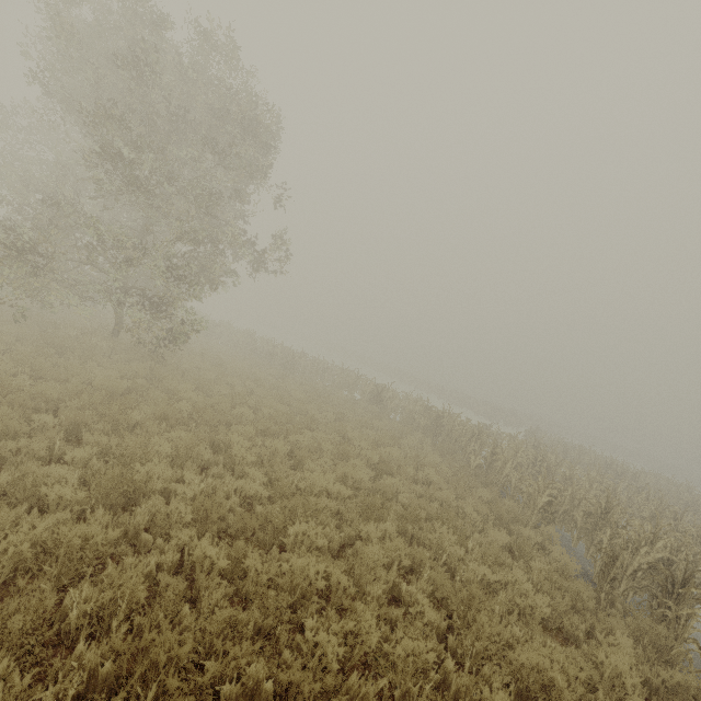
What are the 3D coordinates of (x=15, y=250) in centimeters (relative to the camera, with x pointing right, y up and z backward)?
(-943, 283, -988)

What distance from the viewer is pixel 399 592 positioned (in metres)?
5.59

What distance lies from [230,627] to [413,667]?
2.14 m

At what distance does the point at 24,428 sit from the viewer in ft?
19.3

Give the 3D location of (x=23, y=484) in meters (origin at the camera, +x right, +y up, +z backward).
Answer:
(-4.58, -1.88, -4.91)

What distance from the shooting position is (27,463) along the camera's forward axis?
5207mm

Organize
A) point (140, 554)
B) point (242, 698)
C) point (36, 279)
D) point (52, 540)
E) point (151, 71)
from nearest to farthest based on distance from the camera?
point (242, 698), point (52, 540), point (140, 554), point (151, 71), point (36, 279)

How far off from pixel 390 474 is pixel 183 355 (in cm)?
1133

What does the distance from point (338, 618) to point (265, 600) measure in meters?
0.95

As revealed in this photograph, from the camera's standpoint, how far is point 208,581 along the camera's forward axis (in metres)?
4.38

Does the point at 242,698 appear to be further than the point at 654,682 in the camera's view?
No

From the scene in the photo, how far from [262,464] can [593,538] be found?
30.7ft

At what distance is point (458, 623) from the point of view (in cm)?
475

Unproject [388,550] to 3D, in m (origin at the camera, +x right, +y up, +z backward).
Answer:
(0.65, -3.46, -6.07)

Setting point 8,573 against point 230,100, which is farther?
point 230,100

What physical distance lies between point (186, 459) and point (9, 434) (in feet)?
9.25

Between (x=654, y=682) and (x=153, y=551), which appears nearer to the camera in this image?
(x=153, y=551)

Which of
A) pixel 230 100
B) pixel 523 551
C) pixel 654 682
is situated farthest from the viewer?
pixel 230 100

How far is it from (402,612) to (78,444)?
664 cm

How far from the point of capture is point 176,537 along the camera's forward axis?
517 cm

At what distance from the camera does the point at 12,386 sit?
23.1 ft

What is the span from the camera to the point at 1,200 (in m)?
12.8

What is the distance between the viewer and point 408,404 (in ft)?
67.8
